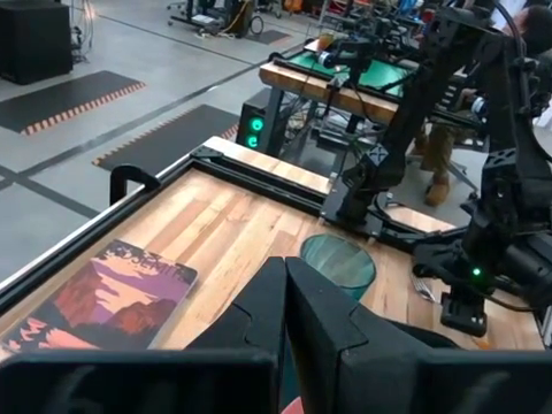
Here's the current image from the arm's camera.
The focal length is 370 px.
how far behind point (8, 331), depth-wise, is point (29, 158)?
a. 38.0 inches b. 69.7 inches
b

Please report the distance between the lens and point (518, 62).
a. 40.0 inches b. 19.3 inches c. 82.8 inches
b

What's the camera depth reading for point (547, 222)?
a. 19.3 inches b. 10.3 inches
a

Give me the range from the camera to point (461, 63).
a. 10.7 inches b. 22.0 inches
b

